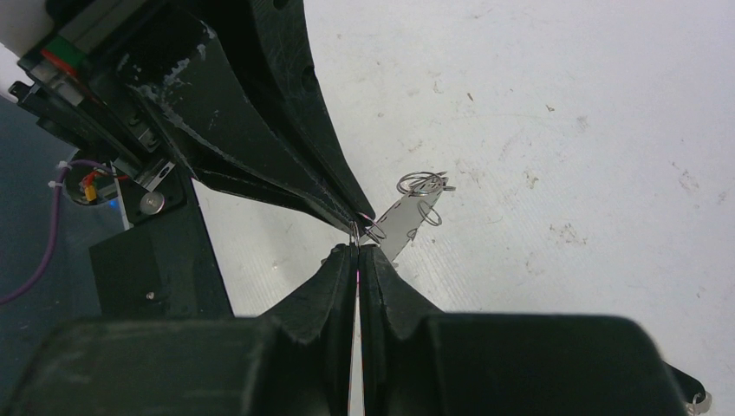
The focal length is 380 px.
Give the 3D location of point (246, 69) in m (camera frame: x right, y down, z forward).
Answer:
(-0.037, -0.043, 0.118)

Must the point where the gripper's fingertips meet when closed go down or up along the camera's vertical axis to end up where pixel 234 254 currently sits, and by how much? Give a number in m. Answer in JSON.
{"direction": "down", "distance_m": 0.033}

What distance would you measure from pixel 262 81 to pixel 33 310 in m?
0.471

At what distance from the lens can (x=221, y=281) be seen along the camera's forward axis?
1.325ft

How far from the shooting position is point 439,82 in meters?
0.464

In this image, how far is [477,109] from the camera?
0.446 metres

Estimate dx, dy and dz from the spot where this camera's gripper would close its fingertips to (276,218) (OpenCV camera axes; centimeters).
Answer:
(-9.6, -0.5, 27.4)

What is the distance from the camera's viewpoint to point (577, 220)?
0.392m

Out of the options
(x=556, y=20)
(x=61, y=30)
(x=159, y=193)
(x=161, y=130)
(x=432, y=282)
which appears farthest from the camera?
(x=556, y=20)

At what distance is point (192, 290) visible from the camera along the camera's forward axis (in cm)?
40.2

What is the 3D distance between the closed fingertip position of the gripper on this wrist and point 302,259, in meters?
0.267

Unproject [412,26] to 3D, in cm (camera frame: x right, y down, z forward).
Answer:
(6.3, -24.0, 49.7)

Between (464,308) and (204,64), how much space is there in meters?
0.344

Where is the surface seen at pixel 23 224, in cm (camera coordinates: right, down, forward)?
(-41.2, 2.0, 44.9)

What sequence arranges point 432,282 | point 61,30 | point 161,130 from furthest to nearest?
1. point 432,282
2. point 161,130
3. point 61,30

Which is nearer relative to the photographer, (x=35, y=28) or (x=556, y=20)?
(x=35, y=28)

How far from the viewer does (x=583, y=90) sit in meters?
0.442

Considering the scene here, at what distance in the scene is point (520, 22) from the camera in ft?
1.584

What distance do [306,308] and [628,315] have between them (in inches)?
15.34

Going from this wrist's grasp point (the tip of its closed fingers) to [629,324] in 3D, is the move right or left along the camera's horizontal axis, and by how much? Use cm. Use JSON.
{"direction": "right", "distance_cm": 2.7}

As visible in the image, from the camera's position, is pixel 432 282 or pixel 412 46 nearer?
pixel 432 282

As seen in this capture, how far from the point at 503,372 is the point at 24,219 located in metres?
0.596

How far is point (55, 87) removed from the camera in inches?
3.33

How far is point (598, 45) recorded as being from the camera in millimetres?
461

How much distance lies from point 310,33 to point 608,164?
402 millimetres

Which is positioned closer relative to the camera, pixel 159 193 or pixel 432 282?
pixel 432 282

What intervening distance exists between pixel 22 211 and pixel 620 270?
0.682 m
